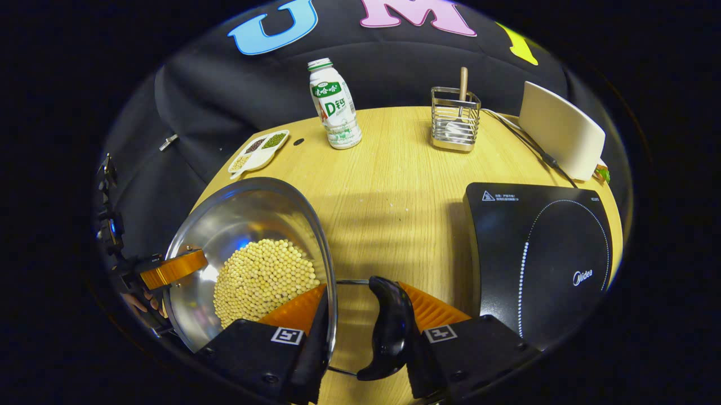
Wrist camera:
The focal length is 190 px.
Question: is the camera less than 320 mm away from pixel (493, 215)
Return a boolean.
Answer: true

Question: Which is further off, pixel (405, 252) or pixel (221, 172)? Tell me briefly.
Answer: Pixel (221, 172) is the farther one.

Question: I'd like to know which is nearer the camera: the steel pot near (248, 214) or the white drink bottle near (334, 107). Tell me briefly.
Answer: It looks like the steel pot is nearer.

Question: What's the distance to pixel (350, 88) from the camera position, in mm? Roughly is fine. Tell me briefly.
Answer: I'd say 463 mm.

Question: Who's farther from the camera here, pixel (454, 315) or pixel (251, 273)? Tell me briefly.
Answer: Pixel (251, 273) is more distant.

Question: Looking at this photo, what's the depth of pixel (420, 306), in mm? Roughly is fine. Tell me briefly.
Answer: About 91 mm from the camera.

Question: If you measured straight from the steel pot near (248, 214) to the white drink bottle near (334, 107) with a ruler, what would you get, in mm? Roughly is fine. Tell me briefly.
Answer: Looks like 225 mm.

